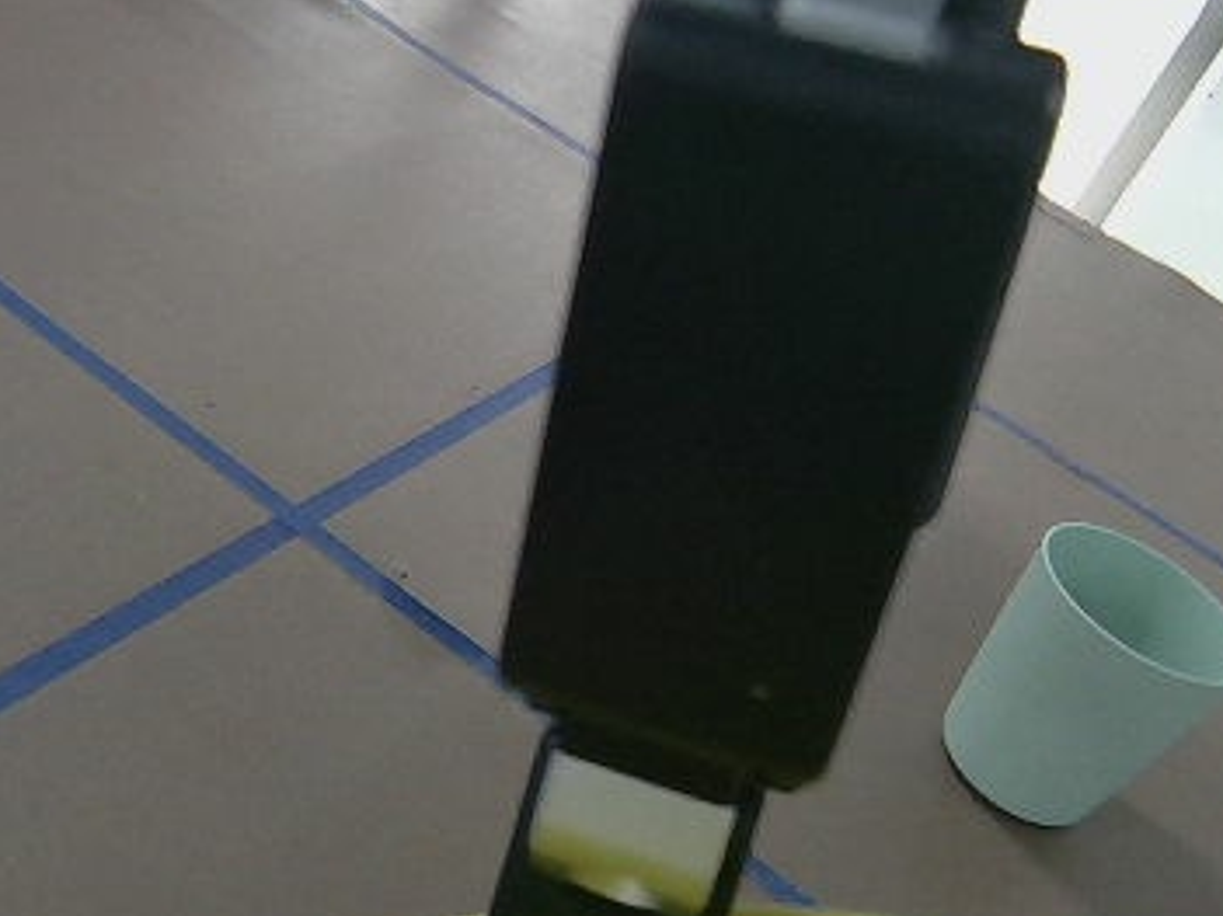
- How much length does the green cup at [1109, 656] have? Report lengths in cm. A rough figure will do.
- Approximately 10 centimetres
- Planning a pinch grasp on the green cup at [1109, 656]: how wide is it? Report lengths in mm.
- Approximately 68 millimetres
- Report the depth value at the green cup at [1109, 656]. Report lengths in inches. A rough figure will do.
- Approximately 20 inches
